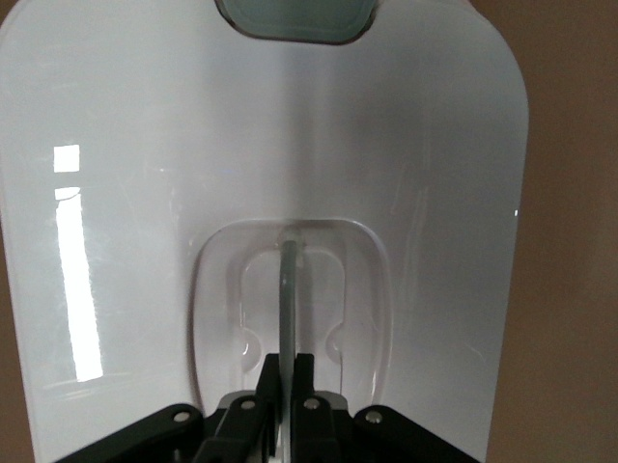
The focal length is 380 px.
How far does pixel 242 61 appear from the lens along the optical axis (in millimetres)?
192

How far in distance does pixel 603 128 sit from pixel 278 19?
0.975 ft

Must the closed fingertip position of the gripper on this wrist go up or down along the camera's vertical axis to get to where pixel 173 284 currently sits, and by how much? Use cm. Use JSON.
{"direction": "up", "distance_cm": 3.5}

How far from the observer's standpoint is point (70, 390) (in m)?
0.21

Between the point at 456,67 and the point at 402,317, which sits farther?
the point at 402,317

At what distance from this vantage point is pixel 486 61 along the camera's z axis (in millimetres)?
214

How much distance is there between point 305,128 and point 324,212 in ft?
0.16

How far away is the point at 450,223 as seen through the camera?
0.23 metres

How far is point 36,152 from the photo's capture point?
0.18 meters

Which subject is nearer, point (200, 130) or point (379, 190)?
point (200, 130)

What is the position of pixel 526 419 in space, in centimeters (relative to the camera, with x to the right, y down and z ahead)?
(21.3, 18.3, 36.9)

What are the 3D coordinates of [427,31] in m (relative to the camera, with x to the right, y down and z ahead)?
(0.063, -0.112, 0.203)

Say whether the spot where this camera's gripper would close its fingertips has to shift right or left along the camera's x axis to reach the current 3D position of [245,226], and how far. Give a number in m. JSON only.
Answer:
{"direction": "left", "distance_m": 0.027}

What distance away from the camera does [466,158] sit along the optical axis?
0.22 m

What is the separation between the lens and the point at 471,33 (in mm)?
208

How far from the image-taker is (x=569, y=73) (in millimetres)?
303

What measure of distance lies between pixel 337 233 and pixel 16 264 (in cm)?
16.9

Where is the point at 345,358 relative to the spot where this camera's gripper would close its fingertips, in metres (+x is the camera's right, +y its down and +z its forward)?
(0.031, 0.014, 0.067)

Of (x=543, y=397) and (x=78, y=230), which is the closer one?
(x=78, y=230)

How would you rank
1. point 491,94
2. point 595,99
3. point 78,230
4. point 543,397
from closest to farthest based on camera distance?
point 78,230
point 491,94
point 595,99
point 543,397

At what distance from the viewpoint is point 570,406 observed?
0.37m

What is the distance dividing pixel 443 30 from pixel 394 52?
0.101 feet

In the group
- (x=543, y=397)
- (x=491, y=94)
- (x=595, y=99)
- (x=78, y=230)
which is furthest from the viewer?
(x=543, y=397)

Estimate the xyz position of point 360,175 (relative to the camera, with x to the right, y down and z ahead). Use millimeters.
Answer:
(28, -35, 214)

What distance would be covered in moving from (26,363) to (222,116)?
0.557 feet

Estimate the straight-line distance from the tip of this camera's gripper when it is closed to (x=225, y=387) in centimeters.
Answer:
7.4

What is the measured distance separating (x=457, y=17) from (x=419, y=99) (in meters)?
0.05
